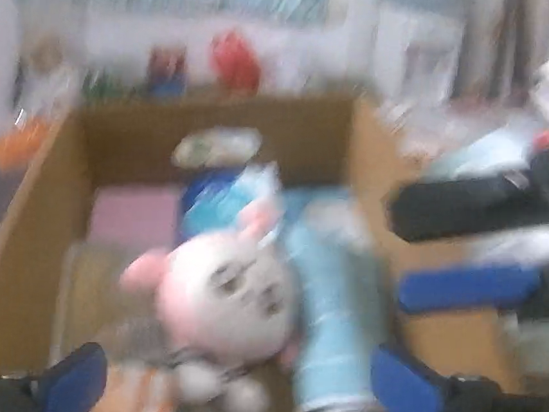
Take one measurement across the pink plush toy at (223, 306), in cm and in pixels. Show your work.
Real size ~ 12.0 cm
Edges: (192, 238), (268, 404)
Size in pixels = sqrt((268 - 192)**2 + (404 - 238)**2) = 183 px
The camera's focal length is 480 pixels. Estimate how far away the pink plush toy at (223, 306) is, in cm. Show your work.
Distance = focal length * real size / size in pixels = 480 * 12.0 / 183 = 31.5 cm
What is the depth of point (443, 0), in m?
1.442
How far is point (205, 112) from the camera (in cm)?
43.5
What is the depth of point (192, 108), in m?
0.433
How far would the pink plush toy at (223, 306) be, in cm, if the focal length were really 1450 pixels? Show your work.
Distance = focal length * real size / size in pixels = 1450 * 12.0 / 183 = 95.1 cm
